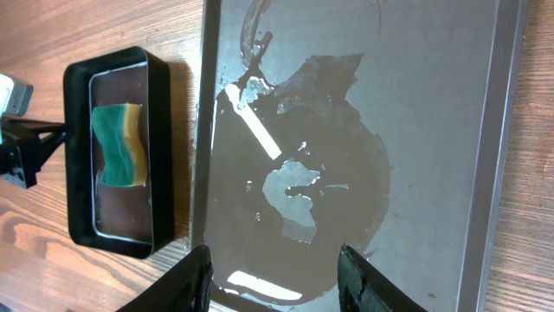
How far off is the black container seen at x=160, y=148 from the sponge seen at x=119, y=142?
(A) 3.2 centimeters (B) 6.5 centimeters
(B) 6.5 centimeters
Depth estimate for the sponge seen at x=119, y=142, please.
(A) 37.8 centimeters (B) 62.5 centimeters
(A) 37.8 centimeters
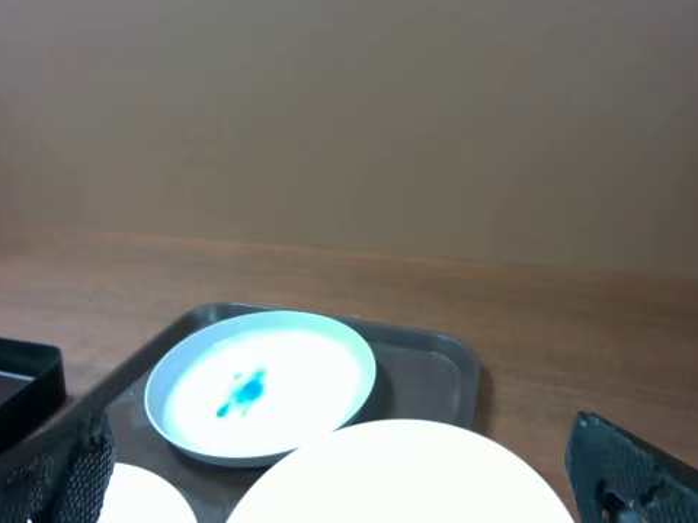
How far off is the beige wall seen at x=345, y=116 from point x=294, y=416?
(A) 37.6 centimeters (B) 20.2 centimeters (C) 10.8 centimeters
(A) 37.6 centimeters
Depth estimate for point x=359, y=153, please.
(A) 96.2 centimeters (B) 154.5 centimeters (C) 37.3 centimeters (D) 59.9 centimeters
(D) 59.9 centimeters
